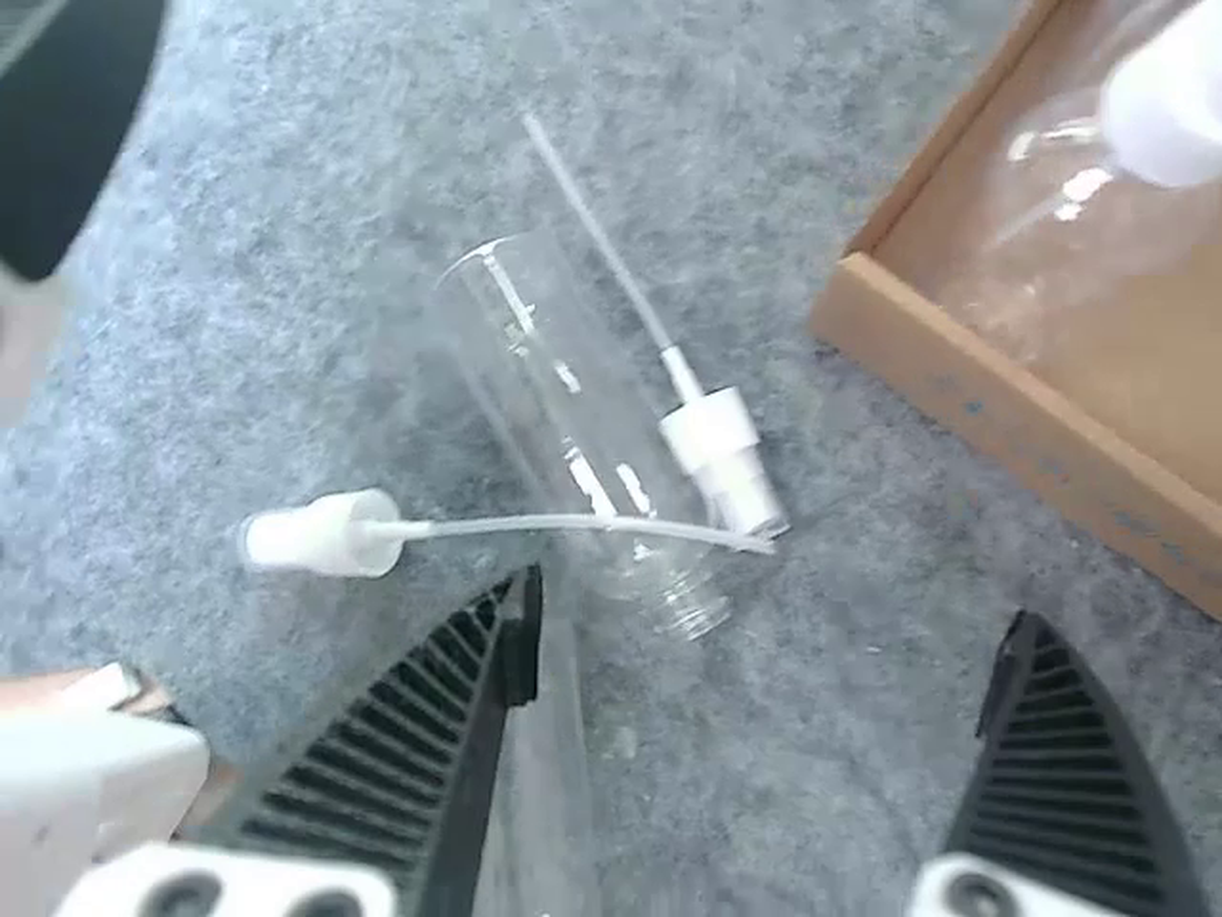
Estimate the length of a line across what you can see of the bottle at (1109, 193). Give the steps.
True size ≈ 5.7 cm
Endpoints: (1047, 104), (1161, 268)
Size in the image = √((1161 - 1047)² + (268 - 104)²) = 200 px
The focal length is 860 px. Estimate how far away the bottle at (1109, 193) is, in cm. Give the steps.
Depth = focal length × true size / size in the image = 860 × 5.7 / 200 = 24.5 cm
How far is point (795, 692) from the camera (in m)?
0.232
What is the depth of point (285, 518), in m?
0.241
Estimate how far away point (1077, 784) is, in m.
0.090
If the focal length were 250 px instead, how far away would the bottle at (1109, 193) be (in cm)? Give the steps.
Depth = focal length × true size / size in the image = 250 × 5.7 / 200 = 7.1 cm
